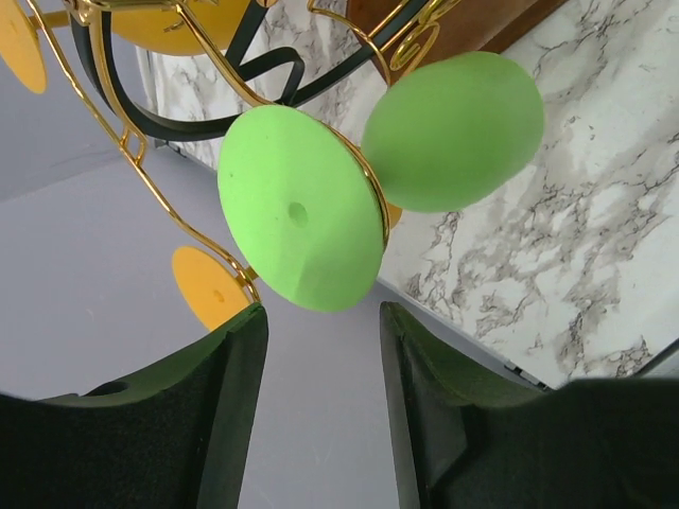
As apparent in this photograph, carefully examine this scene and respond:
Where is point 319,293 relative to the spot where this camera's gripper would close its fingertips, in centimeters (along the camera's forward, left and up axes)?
(0.4, 0.1, 0.6)

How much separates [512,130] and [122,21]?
26.5 cm

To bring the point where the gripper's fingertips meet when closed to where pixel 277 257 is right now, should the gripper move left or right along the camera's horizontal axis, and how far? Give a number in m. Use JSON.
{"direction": "left", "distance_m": 0.019}

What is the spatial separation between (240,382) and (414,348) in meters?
0.046

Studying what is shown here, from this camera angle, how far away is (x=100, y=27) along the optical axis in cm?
14.1

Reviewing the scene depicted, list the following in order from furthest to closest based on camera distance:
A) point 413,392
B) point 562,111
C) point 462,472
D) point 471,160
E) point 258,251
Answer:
point 562,111, point 471,160, point 258,251, point 413,392, point 462,472

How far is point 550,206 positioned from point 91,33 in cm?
35.0

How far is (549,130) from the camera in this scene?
0.335m

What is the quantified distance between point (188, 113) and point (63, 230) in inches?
9.18

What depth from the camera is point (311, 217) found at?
0.468ft

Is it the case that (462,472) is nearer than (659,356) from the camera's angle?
Yes

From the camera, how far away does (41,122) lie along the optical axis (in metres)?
0.556

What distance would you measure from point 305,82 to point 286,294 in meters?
0.355

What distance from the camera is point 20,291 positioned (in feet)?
1.539

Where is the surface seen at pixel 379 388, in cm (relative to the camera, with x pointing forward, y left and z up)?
(46.6, -4.0, -14.4)

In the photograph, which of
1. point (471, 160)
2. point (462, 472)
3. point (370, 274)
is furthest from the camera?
point (471, 160)

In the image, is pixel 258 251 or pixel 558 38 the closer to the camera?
pixel 258 251

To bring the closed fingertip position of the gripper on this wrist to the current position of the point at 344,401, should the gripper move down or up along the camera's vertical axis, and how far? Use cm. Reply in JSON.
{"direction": "down", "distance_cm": 13.3}

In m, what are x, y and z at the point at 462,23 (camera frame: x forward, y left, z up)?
(0.323, -0.093, 0.185)

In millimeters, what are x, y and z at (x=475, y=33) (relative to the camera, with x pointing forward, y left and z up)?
(321, -103, 177)

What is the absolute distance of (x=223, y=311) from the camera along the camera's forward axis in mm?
255

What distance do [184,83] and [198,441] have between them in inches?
23.70

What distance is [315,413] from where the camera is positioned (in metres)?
0.432

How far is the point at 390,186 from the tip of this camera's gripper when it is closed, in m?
0.072

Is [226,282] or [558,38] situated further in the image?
[558,38]

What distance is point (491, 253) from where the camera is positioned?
421 mm

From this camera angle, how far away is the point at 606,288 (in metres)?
0.370
